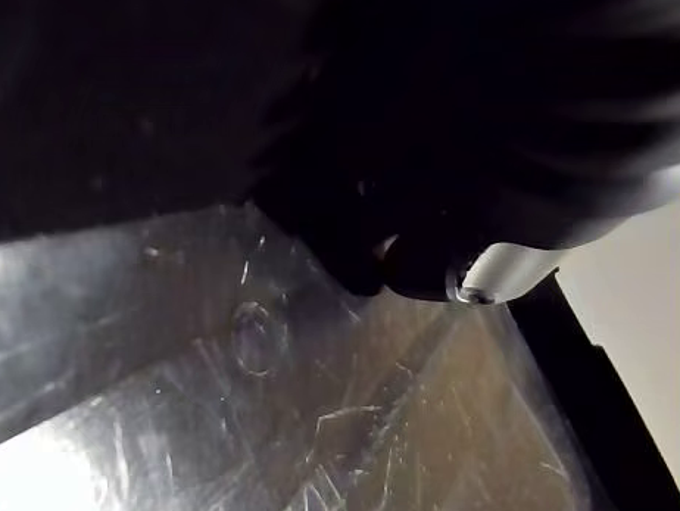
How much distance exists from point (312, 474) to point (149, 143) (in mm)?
63

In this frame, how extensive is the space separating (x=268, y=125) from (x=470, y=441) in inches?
3.74

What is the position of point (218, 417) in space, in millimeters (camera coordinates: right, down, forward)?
(-19, 25, 67)

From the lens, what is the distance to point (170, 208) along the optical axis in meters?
0.072

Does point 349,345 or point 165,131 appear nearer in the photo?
point 165,131

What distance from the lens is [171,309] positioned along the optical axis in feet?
0.208

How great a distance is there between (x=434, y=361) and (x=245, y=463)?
0.196ft

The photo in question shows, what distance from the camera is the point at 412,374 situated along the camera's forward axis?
10.6 centimetres

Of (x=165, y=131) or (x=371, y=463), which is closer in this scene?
(x=165, y=131)

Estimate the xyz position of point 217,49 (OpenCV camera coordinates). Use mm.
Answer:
(-18, -29, 66)

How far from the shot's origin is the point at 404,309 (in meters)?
0.111

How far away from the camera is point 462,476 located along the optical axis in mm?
115

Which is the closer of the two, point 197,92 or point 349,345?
point 197,92

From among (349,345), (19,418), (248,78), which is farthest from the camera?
(349,345)

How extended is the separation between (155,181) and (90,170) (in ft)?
0.036

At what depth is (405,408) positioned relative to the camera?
0.340 ft

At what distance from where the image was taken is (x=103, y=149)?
59mm

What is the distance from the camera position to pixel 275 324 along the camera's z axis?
0.082 m

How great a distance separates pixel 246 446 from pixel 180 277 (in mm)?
30

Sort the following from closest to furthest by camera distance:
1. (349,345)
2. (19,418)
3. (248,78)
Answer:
(19,418) → (248,78) → (349,345)

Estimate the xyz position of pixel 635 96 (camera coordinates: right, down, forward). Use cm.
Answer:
(3.2, -1.7, 5.4)

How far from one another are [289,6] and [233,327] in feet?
0.162

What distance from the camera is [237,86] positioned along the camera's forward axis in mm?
74
